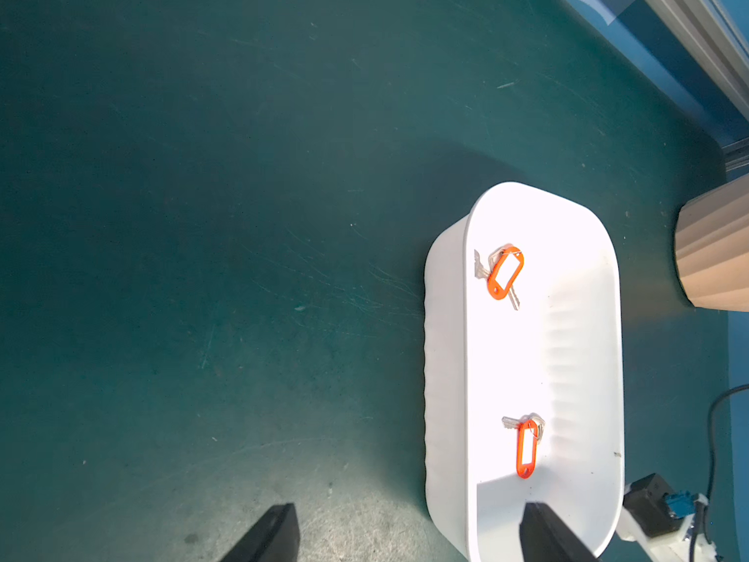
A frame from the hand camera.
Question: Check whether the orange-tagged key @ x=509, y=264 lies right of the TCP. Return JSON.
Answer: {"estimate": true}

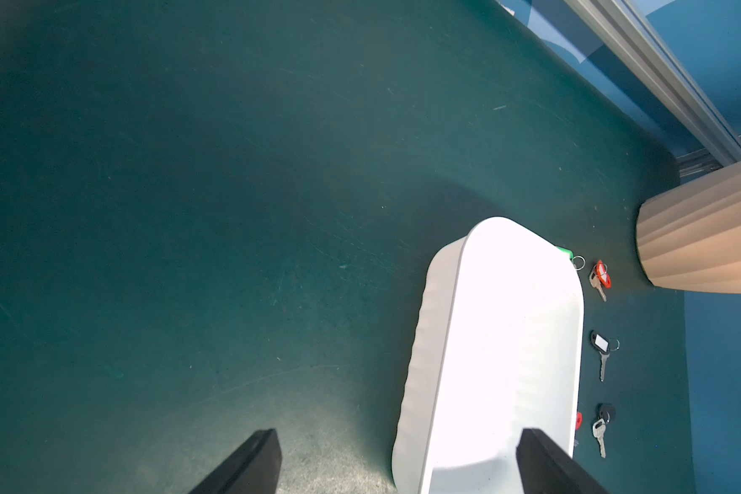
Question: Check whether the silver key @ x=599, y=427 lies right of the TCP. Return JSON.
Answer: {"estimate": true}

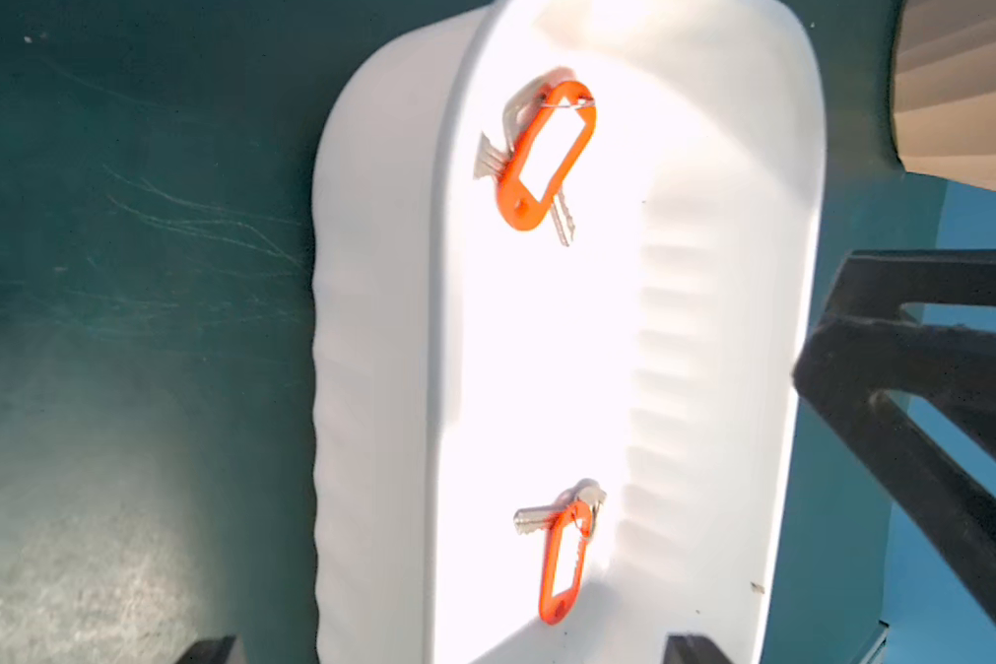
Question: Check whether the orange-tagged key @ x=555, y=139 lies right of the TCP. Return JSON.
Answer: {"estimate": true}

